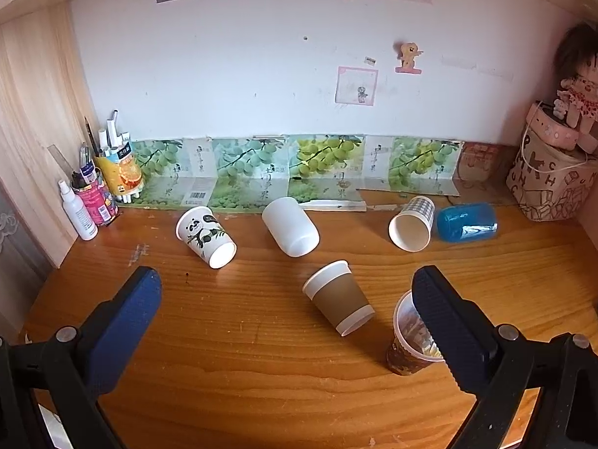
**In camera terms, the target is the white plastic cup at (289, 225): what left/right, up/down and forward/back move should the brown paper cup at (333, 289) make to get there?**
5.3 cm to the left, then 6.7 cm up, then 10.8 cm forward

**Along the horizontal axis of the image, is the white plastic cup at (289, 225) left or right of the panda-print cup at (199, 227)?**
Right

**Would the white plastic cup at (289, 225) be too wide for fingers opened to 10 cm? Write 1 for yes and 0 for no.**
0

